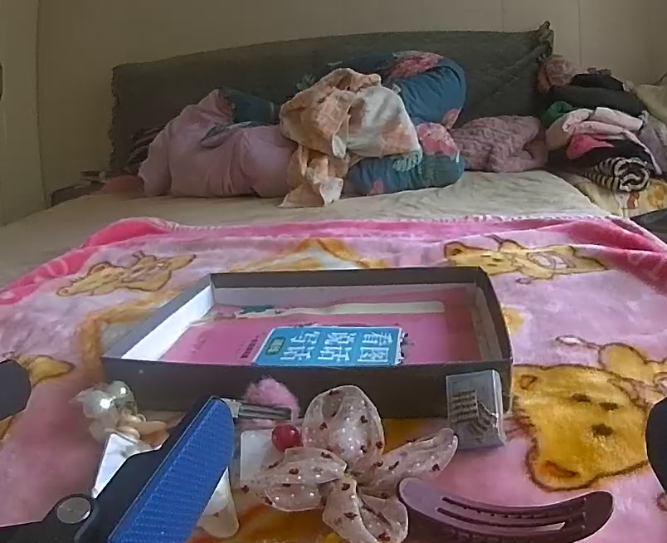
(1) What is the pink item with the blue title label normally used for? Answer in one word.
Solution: Reading
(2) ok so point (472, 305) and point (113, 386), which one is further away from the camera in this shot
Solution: point (472, 305)
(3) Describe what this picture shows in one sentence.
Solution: A bed with a pink bear-patterned blanket holds an open shallow box and several small accessories, with bedding and folded clothes piled near the headboard.
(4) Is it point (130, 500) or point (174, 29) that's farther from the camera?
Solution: point (174, 29)
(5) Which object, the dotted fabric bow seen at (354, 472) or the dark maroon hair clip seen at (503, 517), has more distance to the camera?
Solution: the dotted fabric bow
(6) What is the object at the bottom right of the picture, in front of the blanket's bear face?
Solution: It is a dark maroon hair clip with long slots.
